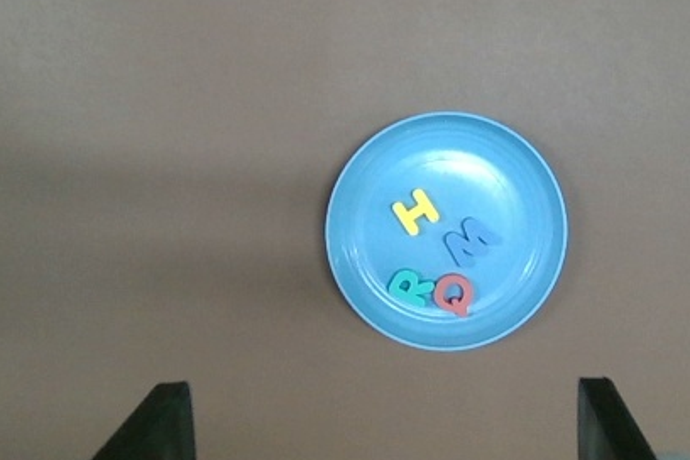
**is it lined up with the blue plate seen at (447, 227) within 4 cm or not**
No.

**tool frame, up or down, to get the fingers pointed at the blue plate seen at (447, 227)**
Move down.

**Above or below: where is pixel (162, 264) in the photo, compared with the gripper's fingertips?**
In the photo, pixel (162, 264) is above the gripper's fingertips.

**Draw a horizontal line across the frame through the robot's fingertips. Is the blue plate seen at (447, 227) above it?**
Yes.

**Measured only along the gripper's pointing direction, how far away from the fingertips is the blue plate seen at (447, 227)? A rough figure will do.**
38 cm ahead.

